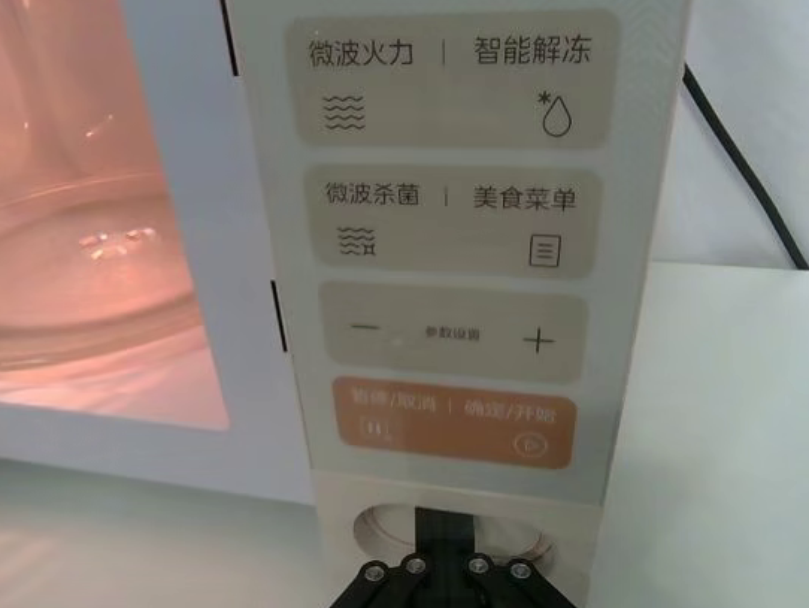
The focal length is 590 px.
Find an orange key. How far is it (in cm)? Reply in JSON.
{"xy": [451, 425], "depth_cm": 14.4}
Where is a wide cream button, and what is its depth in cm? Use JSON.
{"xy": [533, 540], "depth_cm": 16.0}
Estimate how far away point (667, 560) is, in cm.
21.0
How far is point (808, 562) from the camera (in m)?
0.206
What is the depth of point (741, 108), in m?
0.356
